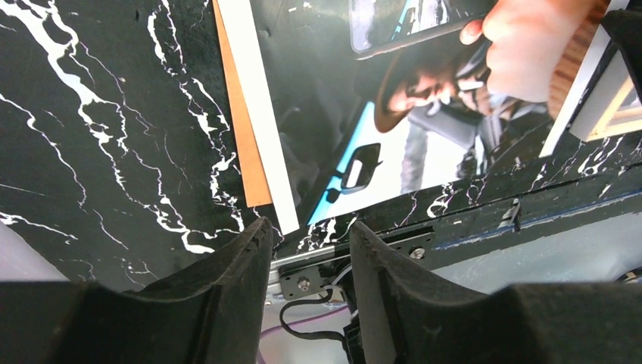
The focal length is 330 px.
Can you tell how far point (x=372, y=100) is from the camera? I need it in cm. 24.6 cm.
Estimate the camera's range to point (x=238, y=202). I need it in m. 0.285 m.
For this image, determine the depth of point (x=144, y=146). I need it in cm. 22.6 cm.
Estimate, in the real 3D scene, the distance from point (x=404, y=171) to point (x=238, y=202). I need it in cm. 15.5 cm.
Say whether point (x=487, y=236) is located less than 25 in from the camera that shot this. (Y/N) Y.
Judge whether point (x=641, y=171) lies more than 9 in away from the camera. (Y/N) Y.
